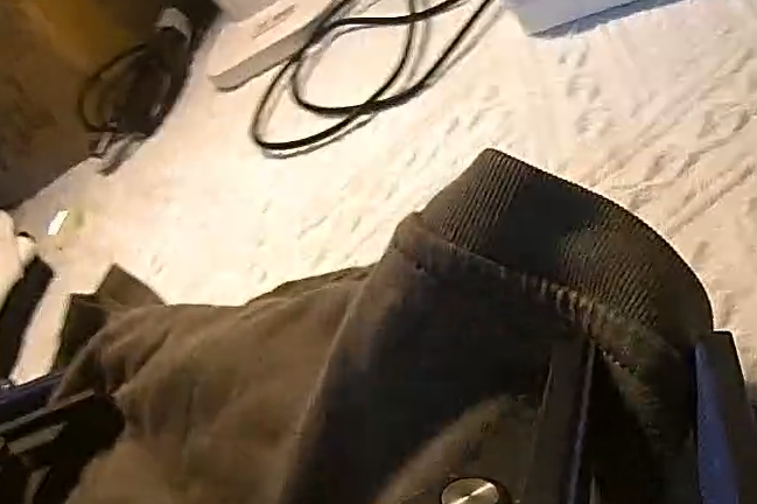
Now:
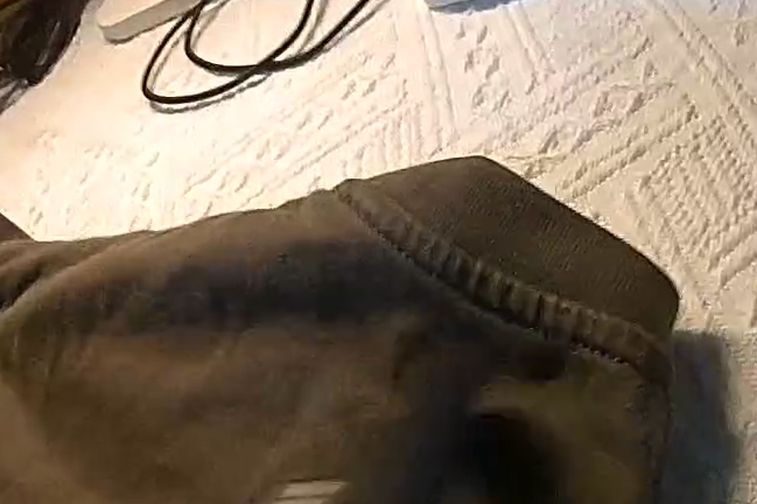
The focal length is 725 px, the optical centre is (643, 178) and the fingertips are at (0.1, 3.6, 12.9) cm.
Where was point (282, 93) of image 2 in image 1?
[389, 132]
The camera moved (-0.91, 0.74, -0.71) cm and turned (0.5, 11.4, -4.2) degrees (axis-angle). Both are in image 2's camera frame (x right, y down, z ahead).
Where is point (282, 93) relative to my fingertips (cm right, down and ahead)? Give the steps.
Match in image 1: (389, 132)
Lens distortion: too large to triangulate
Depth by eye ≈ 23.1 cm
Right of the camera ≈ -12.7 cm
Down from the camera ≈ -3.0 cm
From the fingertips = (right, down, depth) − fingertips = (-12.7, -3.0, 23.1) − (0.1, 3.6, 12.9) = (-12.8, -6.6, 10.2) cm
Between the fingers? no
